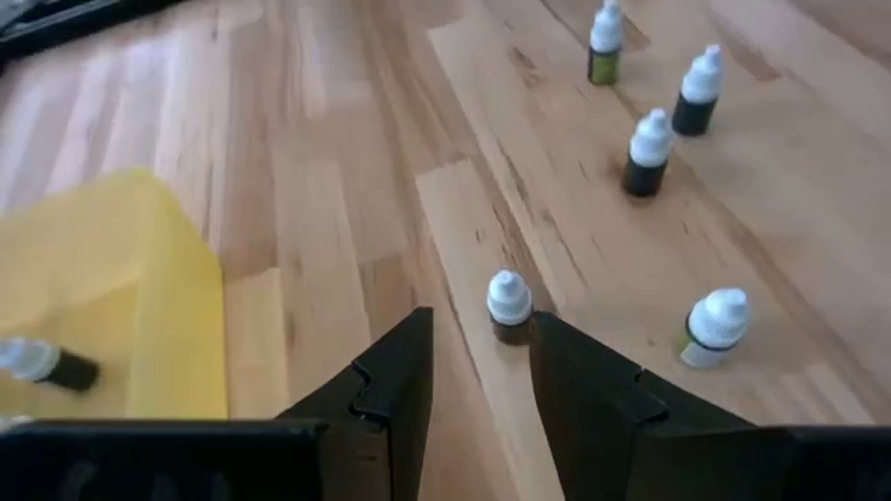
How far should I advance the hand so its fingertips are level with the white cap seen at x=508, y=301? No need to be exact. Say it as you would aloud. Six centimetres.
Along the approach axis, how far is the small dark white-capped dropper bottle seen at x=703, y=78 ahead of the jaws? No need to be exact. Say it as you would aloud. Fourteen centimetres.
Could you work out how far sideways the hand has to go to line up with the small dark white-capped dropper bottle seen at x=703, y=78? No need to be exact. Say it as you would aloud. Right by eleven centimetres.
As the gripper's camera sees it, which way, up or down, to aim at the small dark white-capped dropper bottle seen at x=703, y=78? Up.
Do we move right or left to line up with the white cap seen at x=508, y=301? Right.
